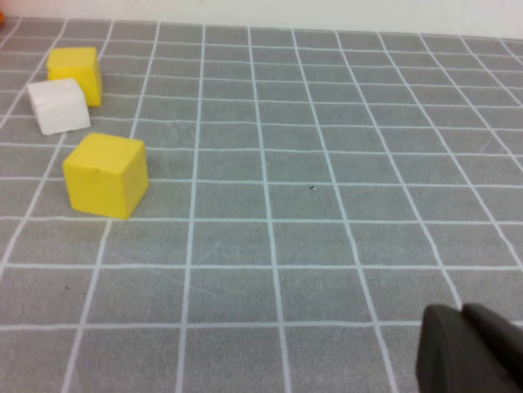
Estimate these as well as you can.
**Question:** need width of the yellow cube at (106, 168)
**Answer:** Edge to edge, the yellow cube at (106, 168) spans 53 millimeters.

**Question:** depth from camera for the yellow cube at (106, 168)
**Answer:** The distance from the camera to the yellow cube at (106, 168) is 282 millimeters.

